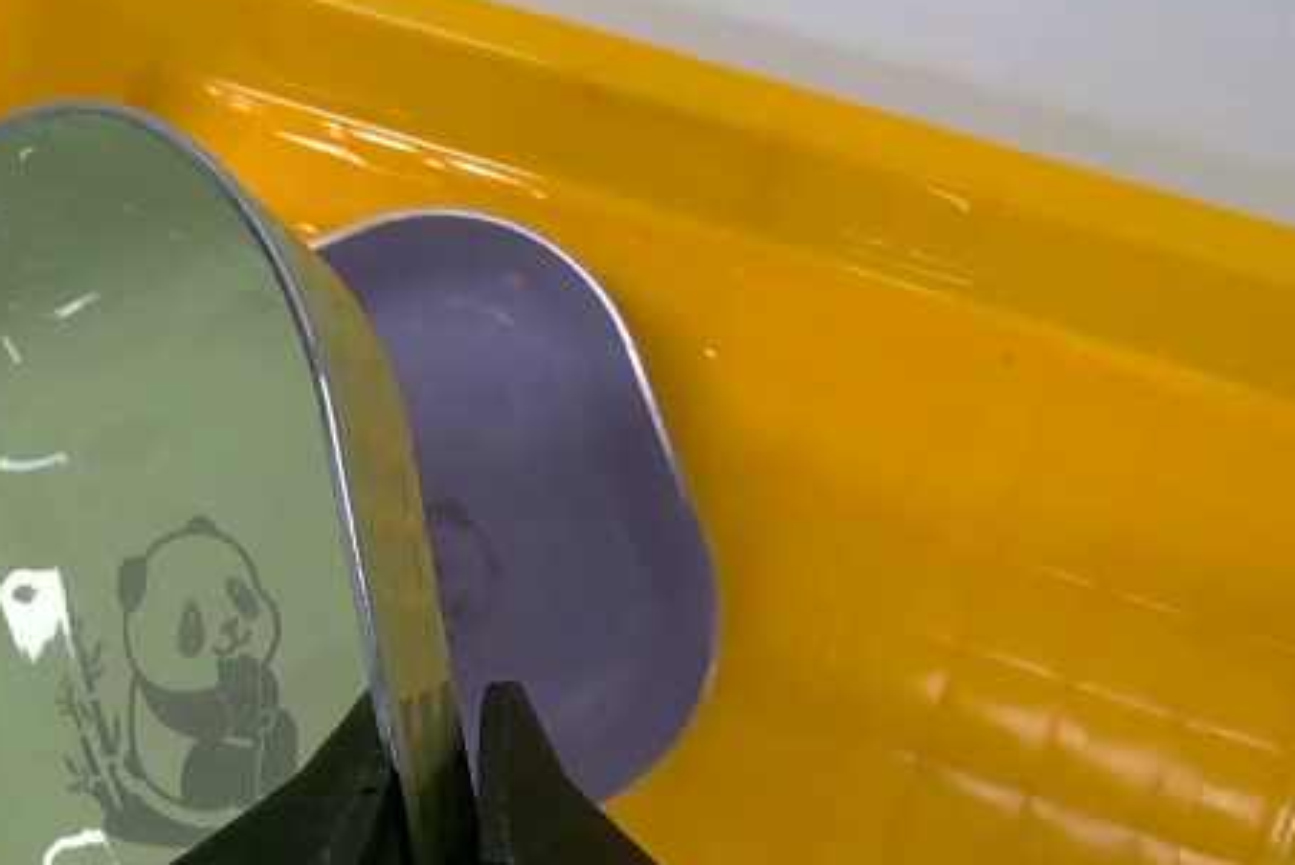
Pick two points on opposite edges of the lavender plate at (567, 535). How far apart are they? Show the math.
Physical size ≈ 13.8 cm
Edge pixels: (459, 215), (629, 782)
Size in the image = √((629 - 459)² + (782 - 215)²) = 592 px
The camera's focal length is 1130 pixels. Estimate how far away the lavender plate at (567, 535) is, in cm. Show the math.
Distance = focal length × physical size / size in the image = 1130 × 13.8 / 592 = 26.3 cm
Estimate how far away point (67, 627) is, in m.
0.18
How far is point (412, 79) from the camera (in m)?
0.26
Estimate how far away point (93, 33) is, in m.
0.28
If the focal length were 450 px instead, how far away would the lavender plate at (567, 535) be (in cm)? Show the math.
Distance = focal length × physical size / size in the image = 450 × 13.8 / 592 = 10.5 cm
